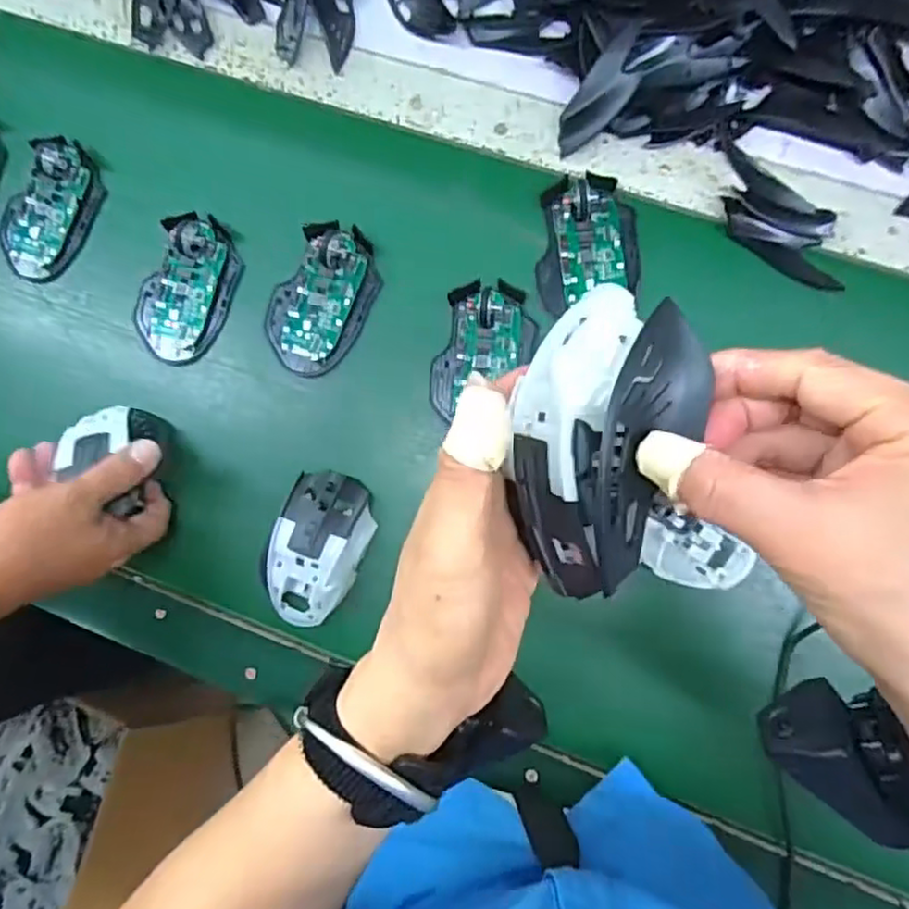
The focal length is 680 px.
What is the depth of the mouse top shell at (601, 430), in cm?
24.2
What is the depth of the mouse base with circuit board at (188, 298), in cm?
53.9
